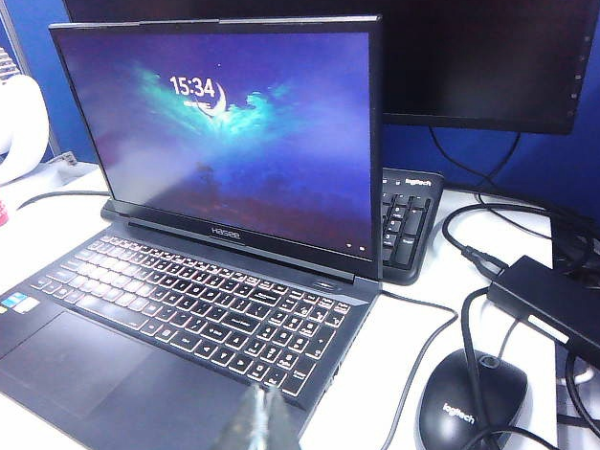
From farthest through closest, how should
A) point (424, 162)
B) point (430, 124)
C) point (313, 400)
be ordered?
point (424, 162)
point (430, 124)
point (313, 400)

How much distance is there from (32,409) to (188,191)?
9.54 inches

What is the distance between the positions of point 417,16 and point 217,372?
359mm

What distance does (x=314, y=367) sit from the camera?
344mm

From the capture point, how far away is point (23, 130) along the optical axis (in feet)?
2.386

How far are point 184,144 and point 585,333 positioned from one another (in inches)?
15.62

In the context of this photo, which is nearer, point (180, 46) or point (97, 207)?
point (180, 46)

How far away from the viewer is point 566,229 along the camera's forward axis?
1.766 feet

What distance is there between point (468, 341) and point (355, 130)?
17.9 cm

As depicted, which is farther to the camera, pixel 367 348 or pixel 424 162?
pixel 424 162

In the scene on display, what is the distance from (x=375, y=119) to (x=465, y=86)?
0.471 ft

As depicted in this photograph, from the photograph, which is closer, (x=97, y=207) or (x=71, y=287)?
(x=71, y=287)

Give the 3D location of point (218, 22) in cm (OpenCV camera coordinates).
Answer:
(-6.6, -16.4, 35.4)

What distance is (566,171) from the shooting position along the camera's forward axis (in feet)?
1.801

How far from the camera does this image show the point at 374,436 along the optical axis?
1.006 feet

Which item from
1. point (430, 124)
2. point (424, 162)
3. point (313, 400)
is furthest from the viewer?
point (424, 162)

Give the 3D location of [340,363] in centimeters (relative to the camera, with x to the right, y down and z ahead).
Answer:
(3.2, 11.1, 35.2)

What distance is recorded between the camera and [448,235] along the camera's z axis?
1.558 feet

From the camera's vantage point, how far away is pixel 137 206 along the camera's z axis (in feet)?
1.767

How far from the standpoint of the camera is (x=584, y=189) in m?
0.549

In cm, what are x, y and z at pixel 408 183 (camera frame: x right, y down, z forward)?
(12.7, -4.9, 51.0)

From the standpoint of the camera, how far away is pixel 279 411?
8.6 cm

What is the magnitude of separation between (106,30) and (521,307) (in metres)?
0.457
